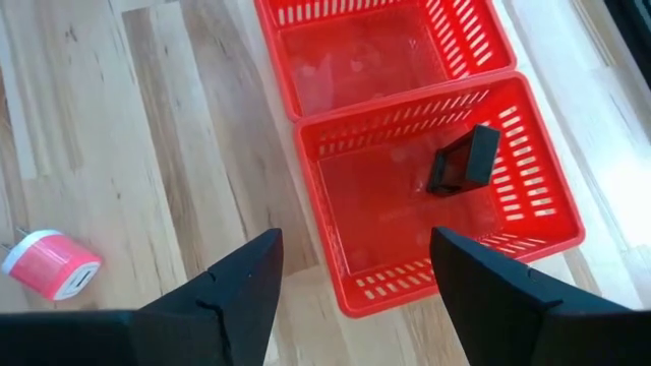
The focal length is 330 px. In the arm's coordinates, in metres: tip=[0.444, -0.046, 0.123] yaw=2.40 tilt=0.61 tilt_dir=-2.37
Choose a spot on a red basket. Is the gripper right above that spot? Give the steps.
Red basket: at (367, 147)
Where the gripper would land: (339, 252)
Offset right in the image ≈ 0.022 m
Offset up in the image ≈ 0.077 m
Image right, in the arm's axes = (cos(yaw), sin(yaw)) = (cos(2.40), sin(2.40)) = (-0.737, 0.675)
Image up, in the arm's axes = (-sin(yaw), cos(yaw)) = (-0.675, -0.737)
Move = offset right × image right + offset up × image up = 0.022 × (-0.737, 0.675) + 0.077 × (-0.675, -0.737) = (-0.068, -0.042) m
Target = tip + move = (0.444, -0.046) + (-0.068, -0.042) = (0.376, -0.088) m
Length of the move = √((-0.068)² + (-0.042)²) = 0.080 m
Lined up (within 0.02 m)? 0.080 ≥ 0.02, so no
